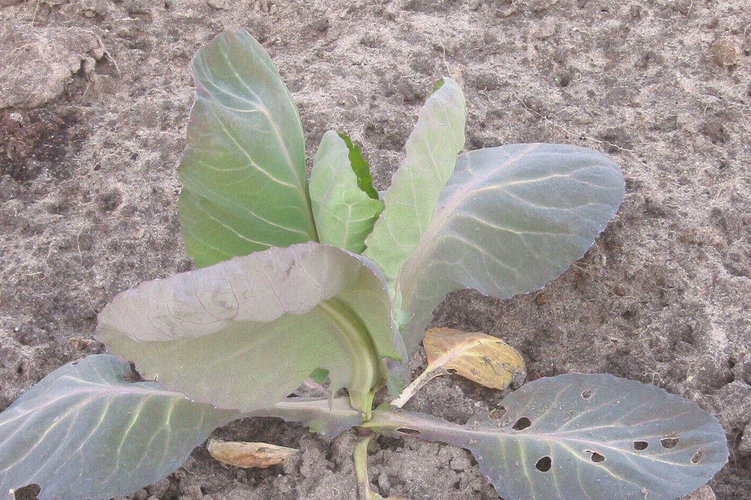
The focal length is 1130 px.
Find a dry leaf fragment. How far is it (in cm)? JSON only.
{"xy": [467, 359], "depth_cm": 47.5}
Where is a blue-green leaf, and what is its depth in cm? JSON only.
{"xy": [584, 446], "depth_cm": 43.8}
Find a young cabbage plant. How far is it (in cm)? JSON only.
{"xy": [354, 341], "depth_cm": 42.2}
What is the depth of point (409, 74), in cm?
58.6
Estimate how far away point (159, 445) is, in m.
0.433
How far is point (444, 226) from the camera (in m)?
0.465
